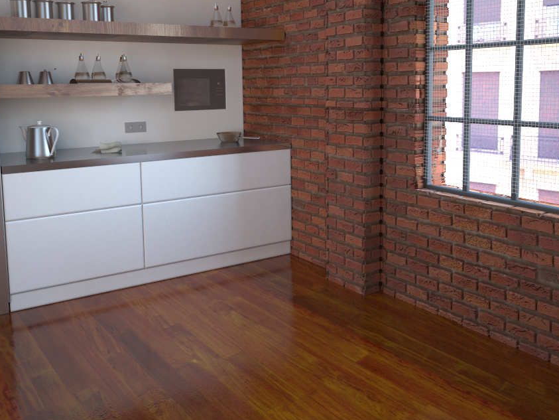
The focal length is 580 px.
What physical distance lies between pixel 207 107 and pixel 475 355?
2.86 m

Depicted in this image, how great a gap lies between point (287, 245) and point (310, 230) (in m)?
0.31

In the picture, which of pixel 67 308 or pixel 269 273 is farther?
pixel 269 273

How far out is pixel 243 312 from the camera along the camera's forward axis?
3464mm

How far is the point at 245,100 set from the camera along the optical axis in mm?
4885

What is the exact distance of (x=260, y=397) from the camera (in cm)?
257

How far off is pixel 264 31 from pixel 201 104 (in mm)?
882

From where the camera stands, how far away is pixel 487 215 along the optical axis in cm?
298

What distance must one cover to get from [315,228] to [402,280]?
2.89ft

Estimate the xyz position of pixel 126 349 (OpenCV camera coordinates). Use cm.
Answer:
(-77, 69, 304)

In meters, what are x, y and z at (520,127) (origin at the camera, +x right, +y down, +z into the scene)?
(1.20, -0.41, 2.85)

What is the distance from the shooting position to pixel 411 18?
3.21 m

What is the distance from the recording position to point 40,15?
353cm

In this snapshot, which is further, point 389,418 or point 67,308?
point 67,308

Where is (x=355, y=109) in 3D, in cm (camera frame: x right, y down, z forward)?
(47, -61, 353)

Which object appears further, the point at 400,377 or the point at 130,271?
the point at 130,271

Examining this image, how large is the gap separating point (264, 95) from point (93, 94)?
1487 millimetres

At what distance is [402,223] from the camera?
11.5ft

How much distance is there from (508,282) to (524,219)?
0.34 metres

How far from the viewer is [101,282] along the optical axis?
3.80m

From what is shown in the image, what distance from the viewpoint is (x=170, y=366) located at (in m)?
2.85

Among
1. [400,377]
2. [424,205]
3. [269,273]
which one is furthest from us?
[269,273]

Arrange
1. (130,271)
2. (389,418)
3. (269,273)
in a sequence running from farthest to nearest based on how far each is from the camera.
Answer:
1. (269,273)
2. (130,271)
3. (389,418)
